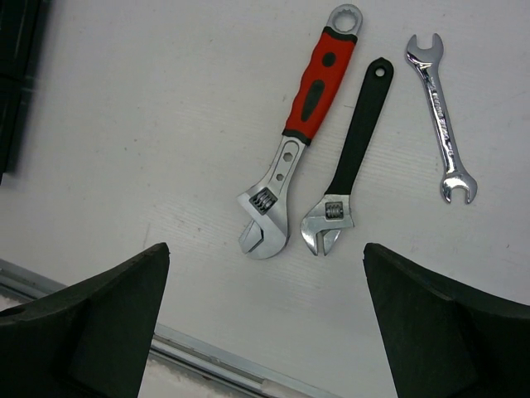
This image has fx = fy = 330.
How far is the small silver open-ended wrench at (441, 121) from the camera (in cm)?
29.7
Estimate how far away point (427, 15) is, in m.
0.290
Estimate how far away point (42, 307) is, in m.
0.079
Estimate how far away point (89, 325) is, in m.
0.084
